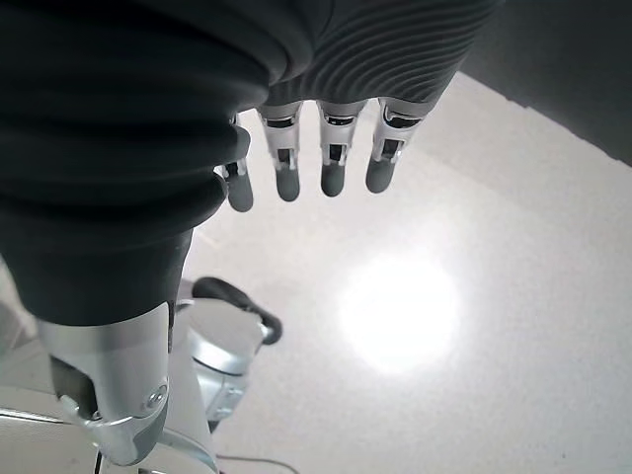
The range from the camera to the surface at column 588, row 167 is 24.4 inches.
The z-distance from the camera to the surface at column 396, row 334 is 23.4 inches.
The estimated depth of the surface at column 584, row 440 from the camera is 24.2 inches.
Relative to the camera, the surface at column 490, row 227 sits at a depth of 23.9 inches.
